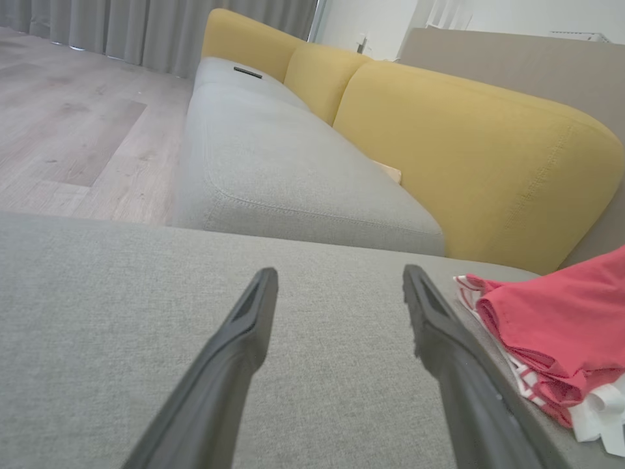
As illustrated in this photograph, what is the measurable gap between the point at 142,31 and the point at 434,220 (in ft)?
10.915

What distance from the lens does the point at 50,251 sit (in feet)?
0.815

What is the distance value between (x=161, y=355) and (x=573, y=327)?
34.5 cm

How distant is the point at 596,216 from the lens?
0.690 meters

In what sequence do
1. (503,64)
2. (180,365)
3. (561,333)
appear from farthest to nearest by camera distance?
(503,64), (561,333), (180,365)

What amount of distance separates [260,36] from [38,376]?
278.2cm

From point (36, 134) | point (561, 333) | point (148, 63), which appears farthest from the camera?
point (148, 63)

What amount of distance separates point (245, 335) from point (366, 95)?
1394mm

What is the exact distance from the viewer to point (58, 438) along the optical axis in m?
0.140

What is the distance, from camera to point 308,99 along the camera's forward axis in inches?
76.21

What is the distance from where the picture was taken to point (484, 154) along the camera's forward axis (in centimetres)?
72.3

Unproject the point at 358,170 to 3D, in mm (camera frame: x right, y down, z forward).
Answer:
(117, -160, 806)

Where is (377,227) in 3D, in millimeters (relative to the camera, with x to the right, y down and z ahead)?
(129, -15, 625)

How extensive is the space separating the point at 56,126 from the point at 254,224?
1.317 meters

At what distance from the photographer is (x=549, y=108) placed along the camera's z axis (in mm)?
643

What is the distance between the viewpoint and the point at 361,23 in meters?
2.194

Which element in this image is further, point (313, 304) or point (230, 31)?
point (230, 31)

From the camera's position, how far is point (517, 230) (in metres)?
0.662

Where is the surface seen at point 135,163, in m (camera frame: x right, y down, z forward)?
(-0.679, -0.273, 1.279)

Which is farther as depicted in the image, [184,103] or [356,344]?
[184,103]

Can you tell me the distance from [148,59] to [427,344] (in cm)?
376.5

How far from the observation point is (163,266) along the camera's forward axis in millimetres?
267
